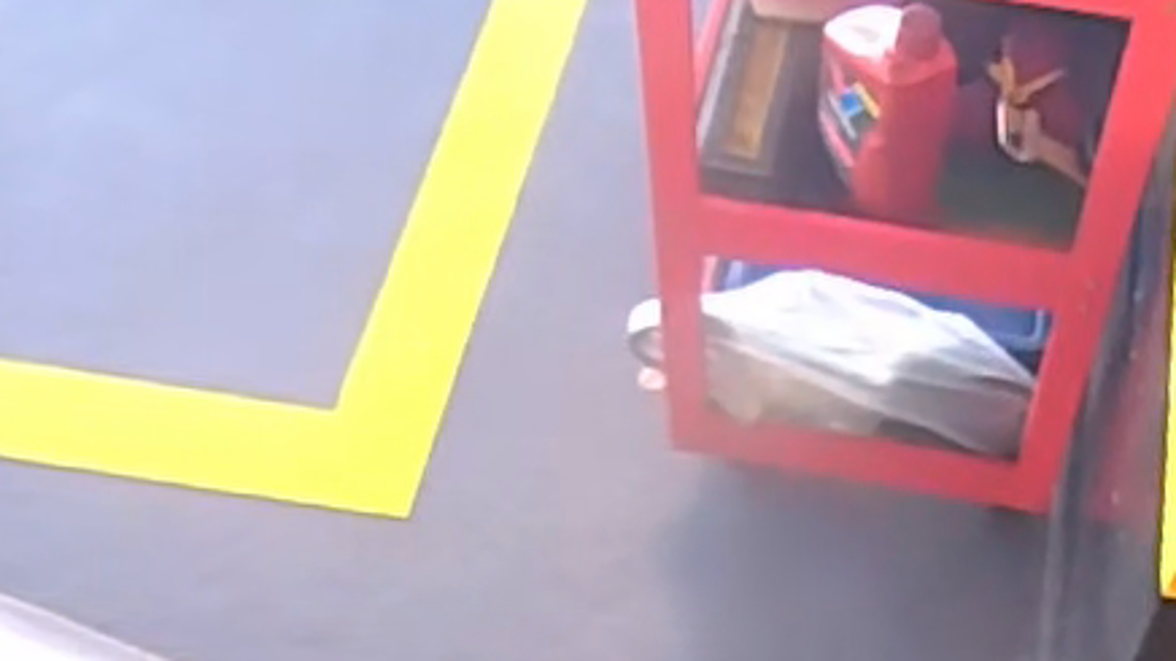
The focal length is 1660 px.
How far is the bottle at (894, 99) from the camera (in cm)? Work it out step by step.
Edges: (892, 4), (881, 219)
True span: about 15.4 cm
Span in the image = sqrt((892 - 881)^2 + (219 - 4)^2) = 215 px
Depth = focal length * true span / span in the image = 1660 * 15.4 / 215 = 118.9 cm
